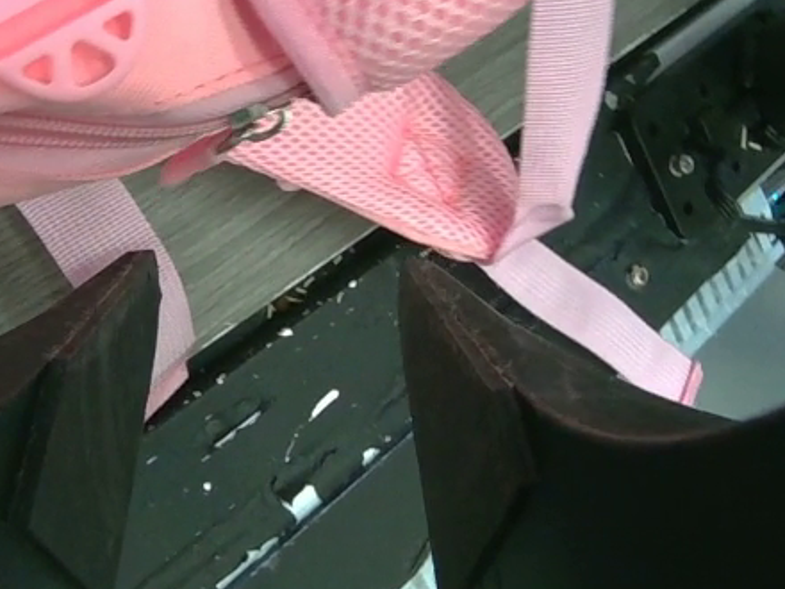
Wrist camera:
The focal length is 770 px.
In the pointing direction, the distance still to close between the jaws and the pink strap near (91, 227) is 2.3 in.
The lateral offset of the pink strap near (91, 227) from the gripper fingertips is 2.2 in left.
